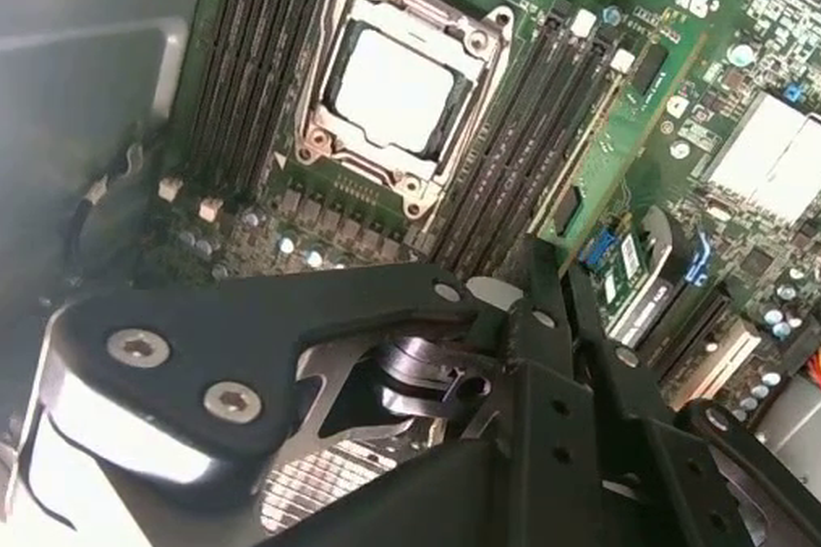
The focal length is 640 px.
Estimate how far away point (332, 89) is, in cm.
27.9
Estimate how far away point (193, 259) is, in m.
0.332
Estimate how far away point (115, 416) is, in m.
0.068
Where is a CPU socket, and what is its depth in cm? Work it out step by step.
Location: (405, 72)
Edges: (322, 39), (481, 123)
Span in the image = √((481 − 322)² + (123 − 39)²) = 180 px
Physical span ≈ 7.5 cm
Depth = focal length × physical span / span in the image = 640 × 7.5 / 180 = 26.7 cm
